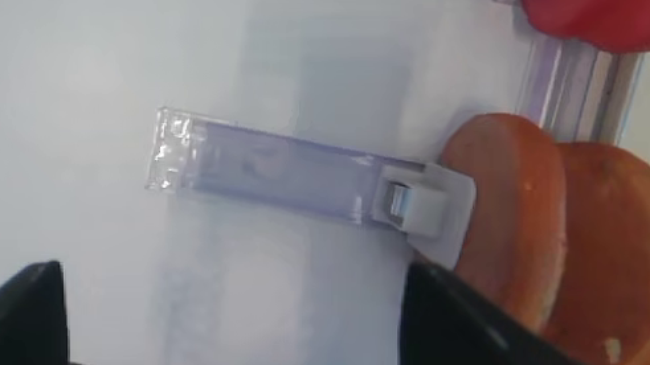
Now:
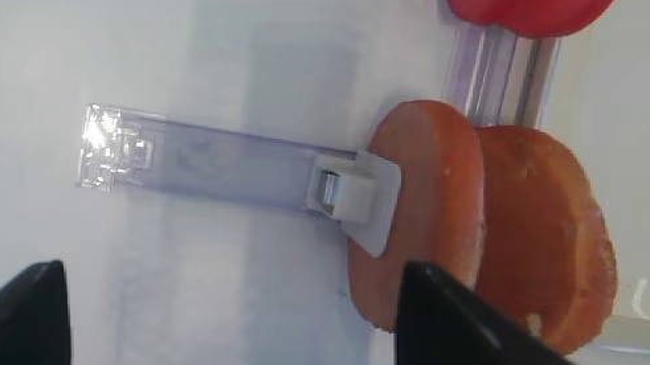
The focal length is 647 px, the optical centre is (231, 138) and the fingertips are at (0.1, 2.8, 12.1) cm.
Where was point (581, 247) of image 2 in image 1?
out of view
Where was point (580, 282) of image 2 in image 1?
out of view
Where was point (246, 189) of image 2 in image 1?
[312, 198]
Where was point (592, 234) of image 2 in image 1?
out of view
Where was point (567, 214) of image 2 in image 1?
[649, 236]
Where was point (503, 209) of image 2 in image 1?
[583, 228]
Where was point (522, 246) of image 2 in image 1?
[602, 267]
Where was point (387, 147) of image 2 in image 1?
[459, 160]
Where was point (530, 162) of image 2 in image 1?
[612, 180]
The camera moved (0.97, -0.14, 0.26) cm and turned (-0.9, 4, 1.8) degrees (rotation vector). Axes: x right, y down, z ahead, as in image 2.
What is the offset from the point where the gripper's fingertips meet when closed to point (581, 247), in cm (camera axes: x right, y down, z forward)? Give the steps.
Same point in image 1: out of view, so can't triangulate
Depth by eye ≈ 22.6 cm
Right of the camera = (x - centre x) * depth / focal length = (581 - 231) * 22.6 / 647 = 12.2 cm
Down from the camera = (y - centre y) * depth / focal length = (247 - 138) * 22.6 / 647 = 3.8 cm
Offset = (right, down, depth) - fingertips = (12.2, 3.8, 22.6) - (0.1, 2.8, 12.1) = (12.1, 1.0, 10.5) cm
Between the fingers? no
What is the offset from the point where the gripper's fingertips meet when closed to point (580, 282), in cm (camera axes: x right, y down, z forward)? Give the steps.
Same point in image 1: out of view, so can't triangulate
Depth by eye ≈ 22.4 cm
Right of the camera = (x - centre x) * depth / focal length = (580 - 231) * 22.4 / 647 = 12.1 cm
Down from the camera = (y - centre y) * depth / focal length = (282 - 138) * 22.4 / 647 = 5.0 cm
Offset = (right, down, depth) - fingertips = (12.1, 5.0, 22.4) - (0.1, 2.8, 12.1) = (12.0, 2.2, 10.3) cm
Between the fingers? no
